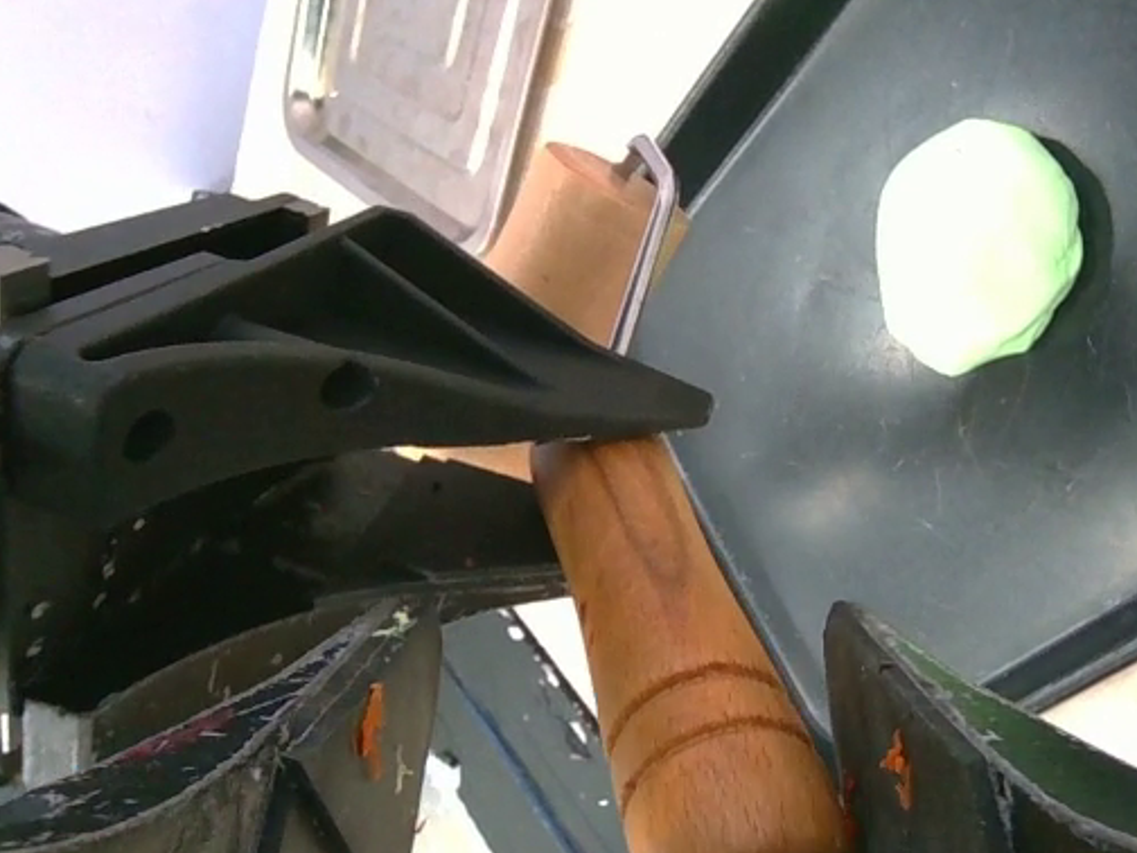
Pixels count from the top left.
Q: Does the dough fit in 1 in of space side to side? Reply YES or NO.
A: NO
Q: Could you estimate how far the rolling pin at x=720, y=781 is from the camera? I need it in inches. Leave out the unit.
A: 5
